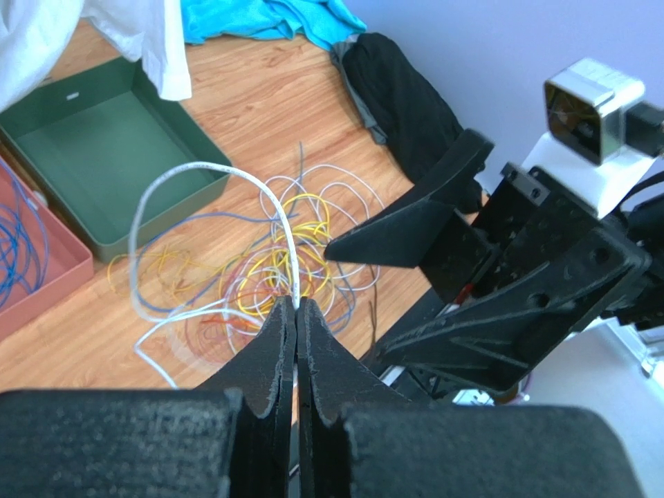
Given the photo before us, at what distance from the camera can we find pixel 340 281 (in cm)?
60.0

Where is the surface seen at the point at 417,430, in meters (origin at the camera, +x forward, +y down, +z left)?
(0.032, 0.013, -0.006)

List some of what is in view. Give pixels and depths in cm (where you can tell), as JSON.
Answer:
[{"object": "wooden table", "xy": [256, 104], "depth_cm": 66.1}, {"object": "dark green plastic tray", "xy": [162, 213]}, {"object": "salmon-pink tray", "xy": [63, 249], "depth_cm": 46.1}, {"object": "thin white cable", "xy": [199, 166]}]

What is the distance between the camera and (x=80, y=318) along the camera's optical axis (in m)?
0.453

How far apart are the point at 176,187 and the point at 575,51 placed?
0.572m

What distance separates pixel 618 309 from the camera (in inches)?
13.25

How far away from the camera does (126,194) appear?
20.64 inches

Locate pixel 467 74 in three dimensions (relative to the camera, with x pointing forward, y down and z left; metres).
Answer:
(0.755, -0.287, -0.221)

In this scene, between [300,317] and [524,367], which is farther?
[524,367]

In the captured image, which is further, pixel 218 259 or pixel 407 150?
pixel 407 150

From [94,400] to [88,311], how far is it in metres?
0.495

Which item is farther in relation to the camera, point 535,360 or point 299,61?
point 299,61

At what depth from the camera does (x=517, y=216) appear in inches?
11.03

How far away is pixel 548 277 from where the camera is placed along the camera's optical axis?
221mm

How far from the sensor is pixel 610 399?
70.4 centimetres

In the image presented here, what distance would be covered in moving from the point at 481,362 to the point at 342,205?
42.6 centimetres

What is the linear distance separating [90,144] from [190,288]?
0.716 ft

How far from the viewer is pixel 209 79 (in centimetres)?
64.4
